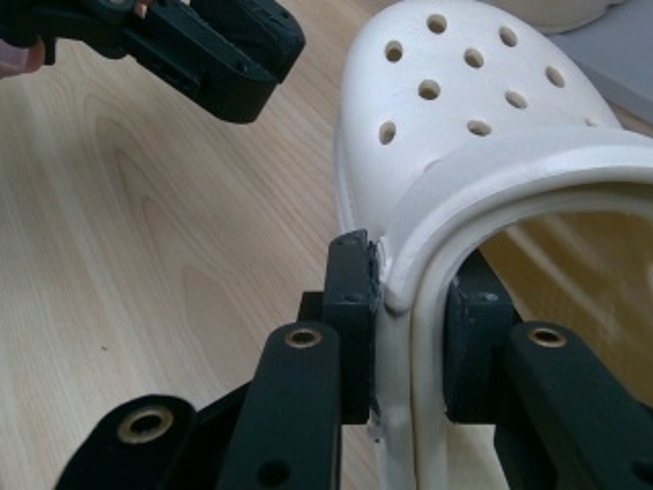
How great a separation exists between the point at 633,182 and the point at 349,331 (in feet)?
0.19

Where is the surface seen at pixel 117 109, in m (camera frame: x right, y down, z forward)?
(-0.139, -0.091, 0.307)

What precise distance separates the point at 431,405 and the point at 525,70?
0.10 metres

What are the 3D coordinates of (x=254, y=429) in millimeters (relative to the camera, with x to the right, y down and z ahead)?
(-8, 22, 53)

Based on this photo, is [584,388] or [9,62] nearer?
[584,388]

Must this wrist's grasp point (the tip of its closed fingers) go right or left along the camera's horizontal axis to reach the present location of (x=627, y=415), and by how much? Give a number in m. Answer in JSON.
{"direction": "right", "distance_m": 0.019}

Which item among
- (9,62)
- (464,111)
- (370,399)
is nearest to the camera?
(370,399)

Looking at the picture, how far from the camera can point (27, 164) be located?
30.9 centimetres

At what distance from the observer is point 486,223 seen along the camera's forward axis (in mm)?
80

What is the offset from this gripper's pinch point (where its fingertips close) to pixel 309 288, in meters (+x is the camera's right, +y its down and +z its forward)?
(-0.026, 0.014, 0.096)

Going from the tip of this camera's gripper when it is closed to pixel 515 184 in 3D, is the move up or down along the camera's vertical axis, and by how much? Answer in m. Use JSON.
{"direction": "up", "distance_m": 0.017}

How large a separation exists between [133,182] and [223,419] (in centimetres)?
23.7

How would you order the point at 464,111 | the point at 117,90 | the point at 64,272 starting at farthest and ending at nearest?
the point at 117,90, the point at 64,272, the point at 464,111

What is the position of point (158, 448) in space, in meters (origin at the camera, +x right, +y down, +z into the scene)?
(-0.020, 0.024, 0.054)

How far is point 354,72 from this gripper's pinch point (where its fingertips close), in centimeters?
7.1

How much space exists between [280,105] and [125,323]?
14.7 centimetres

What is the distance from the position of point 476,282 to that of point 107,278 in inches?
8.69

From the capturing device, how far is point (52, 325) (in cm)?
24.3

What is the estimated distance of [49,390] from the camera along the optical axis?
226mm

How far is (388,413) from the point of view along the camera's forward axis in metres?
0.09

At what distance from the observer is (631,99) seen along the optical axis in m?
0.19

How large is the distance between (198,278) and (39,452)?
0.342 feet

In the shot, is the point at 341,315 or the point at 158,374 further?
the point at 158,374

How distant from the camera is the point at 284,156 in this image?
0.810ft

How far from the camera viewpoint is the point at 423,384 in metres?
0.08

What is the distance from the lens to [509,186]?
75 mm

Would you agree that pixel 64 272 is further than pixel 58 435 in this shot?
Yes
